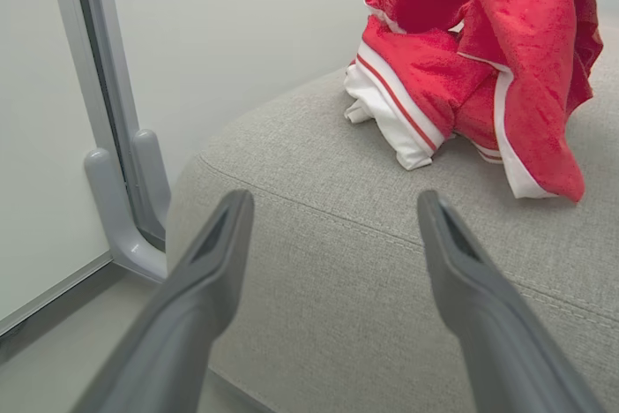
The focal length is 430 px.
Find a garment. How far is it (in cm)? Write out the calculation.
Pixel: (444, 82)
Edges: (370, 16), (601, 45)
Apparent span = sqrt((601 - 370)**2 + (45 - 16)**2) = 233 px
Actual span ~ 17.7 cm
Distance from the camera = focal length * actual span / apparent span = 430 * 17.7 / 233 = 32.7 cm
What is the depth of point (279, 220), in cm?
32.6
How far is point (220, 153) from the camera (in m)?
0.386
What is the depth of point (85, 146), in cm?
57.8
